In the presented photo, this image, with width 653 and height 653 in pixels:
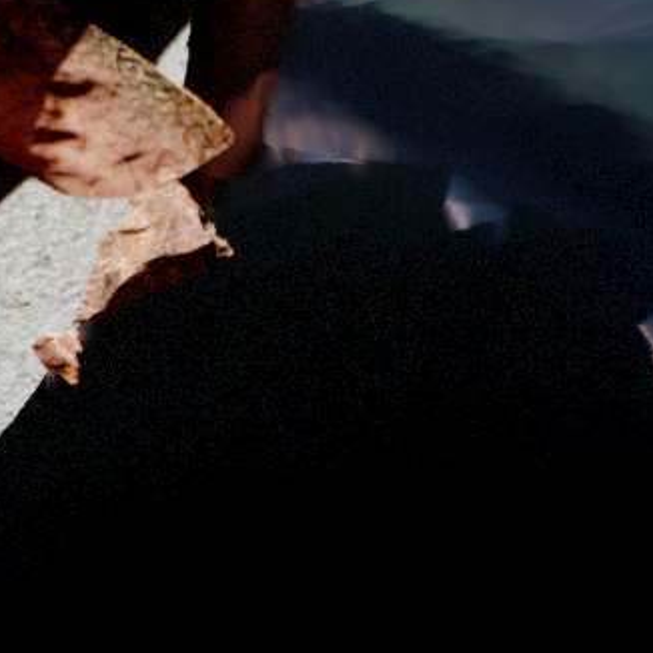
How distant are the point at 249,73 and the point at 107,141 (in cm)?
420

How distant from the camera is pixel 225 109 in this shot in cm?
1333

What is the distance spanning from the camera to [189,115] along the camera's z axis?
12.3 m

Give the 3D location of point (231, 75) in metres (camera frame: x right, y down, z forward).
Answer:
(-2.17, -5.33, 14.22)

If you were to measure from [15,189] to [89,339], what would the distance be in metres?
3.27

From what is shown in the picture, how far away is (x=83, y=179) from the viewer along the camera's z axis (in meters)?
11.0

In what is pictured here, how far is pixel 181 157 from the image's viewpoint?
11921 millimetres

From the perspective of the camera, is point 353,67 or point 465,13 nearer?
point 353,67

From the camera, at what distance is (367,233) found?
35.6 ft

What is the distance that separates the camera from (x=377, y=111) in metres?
13.3

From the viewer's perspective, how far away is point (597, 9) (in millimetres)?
16357

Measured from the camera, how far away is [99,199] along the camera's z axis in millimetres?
10960

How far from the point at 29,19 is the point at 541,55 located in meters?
10.4

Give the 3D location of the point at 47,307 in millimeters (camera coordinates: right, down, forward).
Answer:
(-4274, -273, 9314)

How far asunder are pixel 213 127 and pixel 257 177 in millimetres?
1528

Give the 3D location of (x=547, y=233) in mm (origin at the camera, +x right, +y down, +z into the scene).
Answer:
(3423, -1414, 10988)

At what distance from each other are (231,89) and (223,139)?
1992 mm

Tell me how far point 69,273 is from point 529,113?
9177mm

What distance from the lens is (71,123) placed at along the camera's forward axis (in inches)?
441
